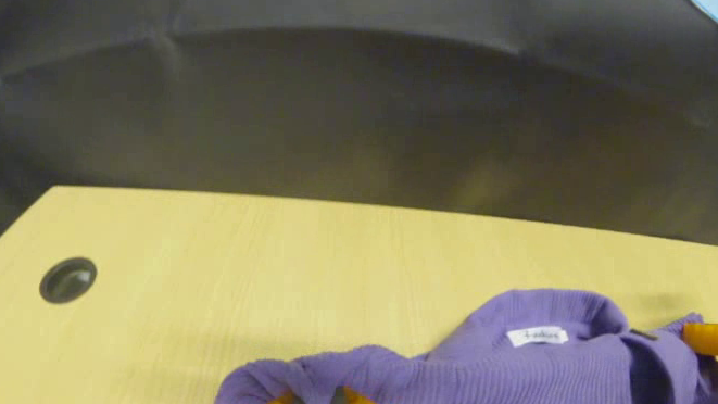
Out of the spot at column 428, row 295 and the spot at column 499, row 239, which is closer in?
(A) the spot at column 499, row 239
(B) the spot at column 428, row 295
B
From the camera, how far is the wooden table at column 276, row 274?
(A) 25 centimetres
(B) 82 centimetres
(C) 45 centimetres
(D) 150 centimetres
A
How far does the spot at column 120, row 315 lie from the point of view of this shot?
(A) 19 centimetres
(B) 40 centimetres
A
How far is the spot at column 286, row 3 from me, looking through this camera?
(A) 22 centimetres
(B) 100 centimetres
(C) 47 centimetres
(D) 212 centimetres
A
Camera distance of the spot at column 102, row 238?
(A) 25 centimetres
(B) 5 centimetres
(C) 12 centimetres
A
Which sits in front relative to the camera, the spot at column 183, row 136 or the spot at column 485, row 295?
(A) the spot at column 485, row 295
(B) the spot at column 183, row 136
A
